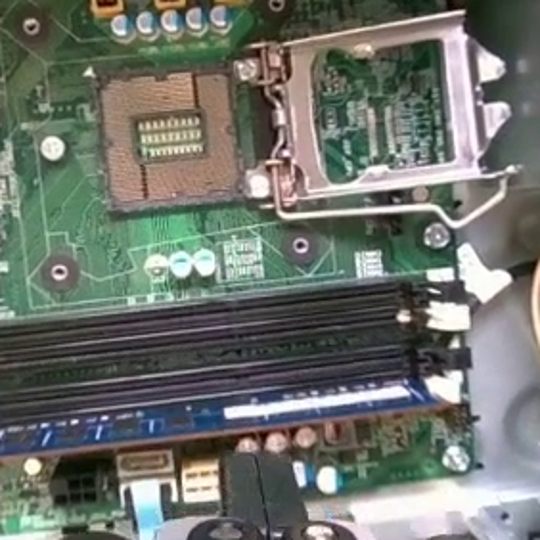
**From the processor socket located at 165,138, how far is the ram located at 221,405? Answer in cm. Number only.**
8.2

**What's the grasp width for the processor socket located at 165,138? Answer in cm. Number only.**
3.9

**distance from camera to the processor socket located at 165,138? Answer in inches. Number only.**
9.1

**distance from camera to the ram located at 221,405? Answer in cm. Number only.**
22.5

